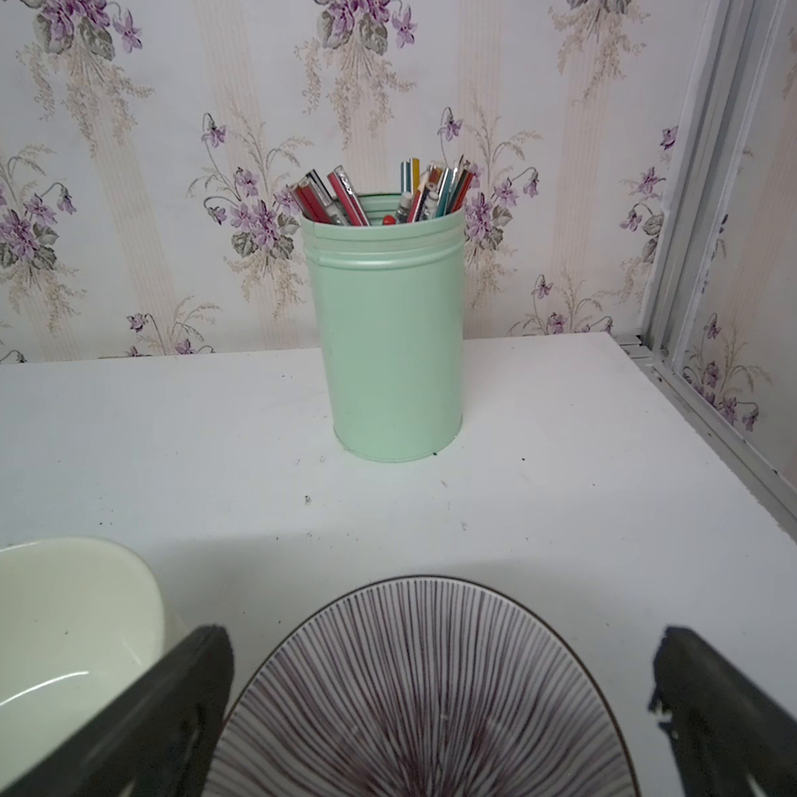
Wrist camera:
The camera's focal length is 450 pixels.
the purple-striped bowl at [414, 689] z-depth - 0.16 m
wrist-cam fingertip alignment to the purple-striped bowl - left: 0.01 m and down: 0.08 m
